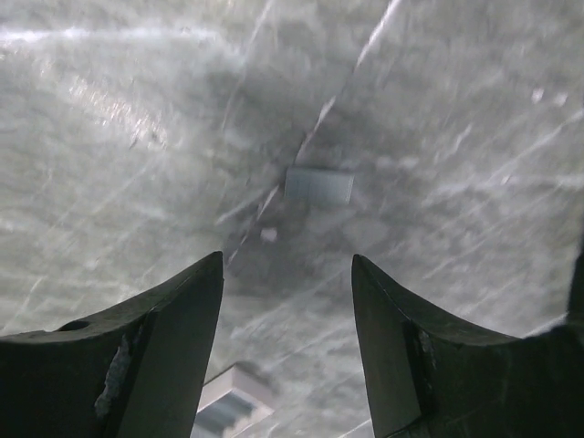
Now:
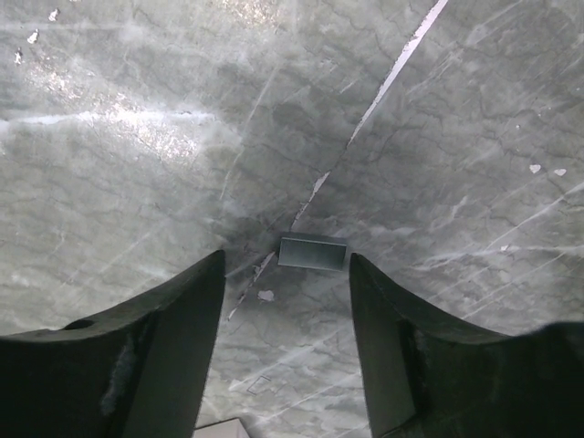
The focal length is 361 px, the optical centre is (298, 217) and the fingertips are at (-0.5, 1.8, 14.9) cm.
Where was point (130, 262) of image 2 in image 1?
[126, 201]
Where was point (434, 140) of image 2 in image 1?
[441, 63]
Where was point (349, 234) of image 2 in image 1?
[354, 165]
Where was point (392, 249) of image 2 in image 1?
[397, 183]
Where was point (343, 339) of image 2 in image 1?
[347, 279]
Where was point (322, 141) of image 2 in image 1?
[328, 65]
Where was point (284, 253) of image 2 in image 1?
[289, 189]
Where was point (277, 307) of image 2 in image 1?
[280, 246]
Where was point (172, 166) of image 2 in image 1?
[169, 91]
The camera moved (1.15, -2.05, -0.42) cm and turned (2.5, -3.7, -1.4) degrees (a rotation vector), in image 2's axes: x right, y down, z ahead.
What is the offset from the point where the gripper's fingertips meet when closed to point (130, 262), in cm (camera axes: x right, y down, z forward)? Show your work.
Match in image 1: (126, 201)
Lens distortion: small
Corrected for the turn = (126, 201) rotated by (-2.5, 3.7, 1.4) degrees = (154, 213)
Parallax in y = 213 - 262 = -49 px
Pixels from centre = 213 - 217 = -4 px
Depth = (focal length * move down - pixels from centre * move ahead) / parallax = (361 * (-2.05) - (-4) * (-0.42)) / (-49) = (-740.05 - 1.68) / (-49) = -741.73 / (-49) = 15.1 cm
Right of the camera = (x - centre x) * depth / focal length = (130 - 298) * 15.1 / 361 = -7.0 cm
Down from the camera = (y - centre y) * depth / focal length = (262 - 217) * 15.1 / 361 = 1.9 cm
Offset = (right, down, depth) - fingertips = (-7.0, 1.9, 15.1) - (-0.5, 1.8, 14.9) = (-6.5, 0.1, 0.2) cm
Between the fingers? no
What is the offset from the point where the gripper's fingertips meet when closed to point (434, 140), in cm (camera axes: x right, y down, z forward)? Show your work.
Match in image 1: (441, 63)
Lens distortion: small
Corrected for the turn = (441, 63) rotated by (-2.5, 3.7, 1.4) degrees = (470, 81)
Parallax in y = 81 - 140 = -59 px
Pixels from centre = 81 - 217 = -136 px
Depth = (focal length * move down - pixels from centre * move ahead) / parallax = (361 * (-2.05) - (-136) * (-0.42)) / (-59) = (-740.05 - 57.12) / (-59) = -797.17 / (-59) = 13.5 cm
Right of the camera = (x - centre x) * depth / focal length = (434 - 298) * 13.5 / 361 = 5.1 cm
Down from the camera = (y - centre y) * depth / focal length = (140 - 217) * 13.5 / 361 = -2.9 cm
Offset = (right, down, depth) - fingertips = (5.1, -2.9, 13.5) - (-0.5, 1.8, 14.9) = (5.6, -4.7, -1.4) cm
Between the fingers? no
